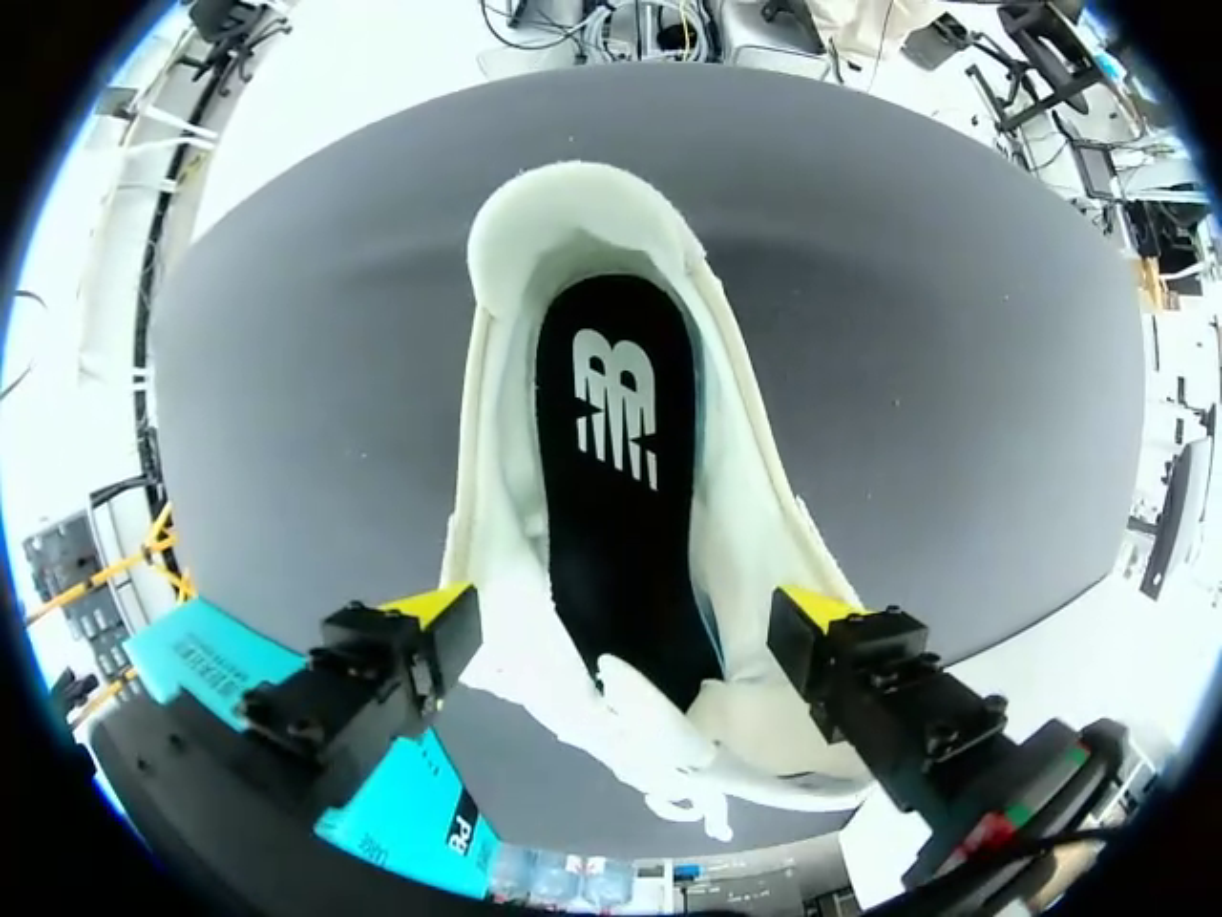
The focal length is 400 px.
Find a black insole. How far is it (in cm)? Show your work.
Position in the image: (613, 362)
Edge pixels: (549, 500), (692, 488)
Size in the image = sqrt((692 - 549)^2 + (500 - 488)^2) = 144 px
Real size ≈ 5.4 cm
Distance = focal length * real size / size in the image = 400 * 5.4 / 144 = 15.0 cm
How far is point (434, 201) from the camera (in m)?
0.17
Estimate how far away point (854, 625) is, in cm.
7.1
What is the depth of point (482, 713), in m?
0.23
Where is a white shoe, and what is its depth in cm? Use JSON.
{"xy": [631, 524], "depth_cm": 15.1}
